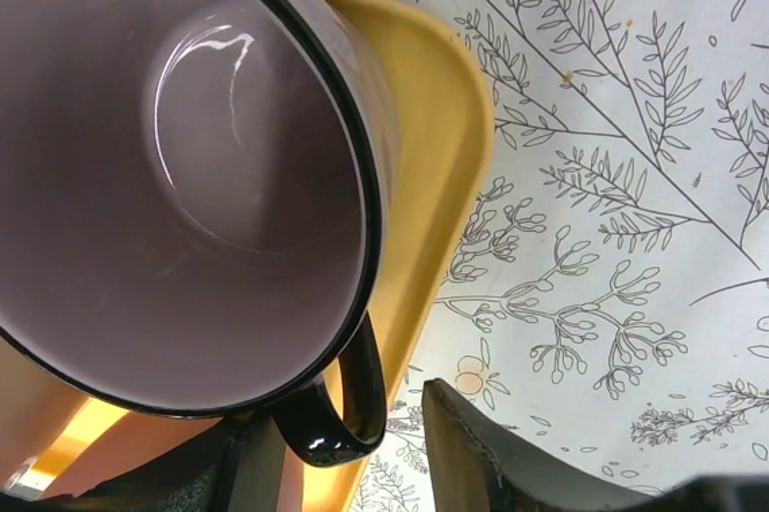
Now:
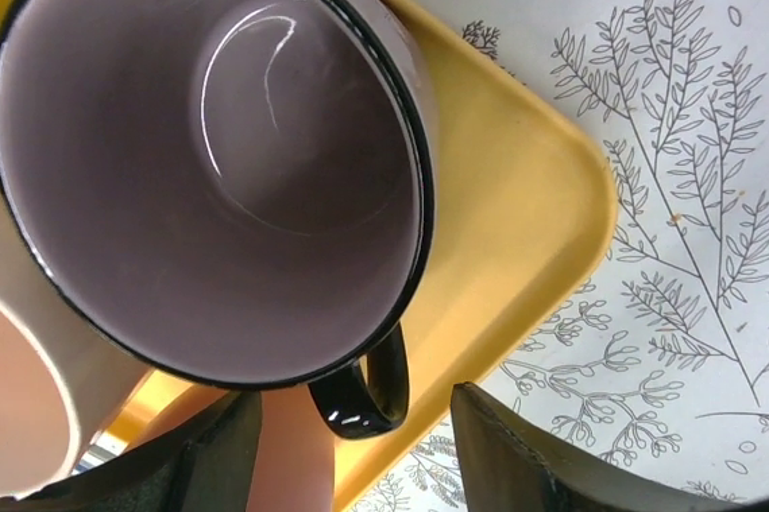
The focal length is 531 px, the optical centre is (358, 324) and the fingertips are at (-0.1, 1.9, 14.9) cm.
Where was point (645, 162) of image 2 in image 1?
[508, 26]
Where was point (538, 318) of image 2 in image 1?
[454, 235]
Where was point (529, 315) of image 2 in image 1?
[447, 237]
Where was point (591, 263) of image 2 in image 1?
[482, 159]
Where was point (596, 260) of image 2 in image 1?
[487, 154]
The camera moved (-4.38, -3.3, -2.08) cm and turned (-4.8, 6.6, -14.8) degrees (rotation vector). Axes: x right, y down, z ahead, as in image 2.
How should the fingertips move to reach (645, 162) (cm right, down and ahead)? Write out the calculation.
In image 1: (508, 26)
Lens distortion: small
With the camera's turn undone = (508, 26) rotated by (4.8, -6.6, 14.8) degrees = (527, 19)
Disparity in y = 19 - 162 = -143 px
Pixels from centre = 19 - 324 = -305 px
Depth = (focal length · move down - pixels from centre · move ahead) / disparity = (531 · (-3.3) - (-305) · (-2.08)) / (-143) = (-1752.3 - 634.4) / (-143) = -2386.7 / (-143) = 16.7 cm
Right of the camera = (x - centre x) · depth / focal length = (645 - 358) · 16.7 / 531 = 9.0 cm
Down from the camera = (y - centre y) · depth / focal length = (162 - 324) · 16.7 / 531 = -5.1 cm
Offset = (right, down, depth) - fingertips = (9.0, -5.1, 16.7) - (-0.1, 1.9, 14.9) = (9.1, -7.0, 1.8) cm
Between the fingers? no
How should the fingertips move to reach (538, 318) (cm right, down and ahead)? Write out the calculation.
In image 1: (454, 235)
Lens distortion: small
With the camera's turn undone = (454, 235) rotated by (4.8, -6.6, 14.8) degrees = (419, 211)
Disparity in x = 419 - 538 = -119 px
Pixels from centre = 419 - 358 = 61 px
Depth = (focal length · move right - pixels from centre · move ahead) / disparity = (531 · (-4.38) - 61 · (-2.08)) / (-119) = (-2325.78 - (-126.88)) / (-119) = -2198.9 / (-119) = 18.5 cm
Right of the camera = (x - centre x) · depth / focal length = (538 - 358) · 18.5 / 531 = 6.3 cm
Down from the camera = (y - centre y) · depth / focal length = (318 - 324) · 18.5 / 531 = -0.2 cm
Offset = (right, down, depth) - fingertips = (6.3, -0.2, 18.5) - (-0.1, 1.9, 14.9) = (6.4, -2.1, 3.6) cm
Between the fingers? no
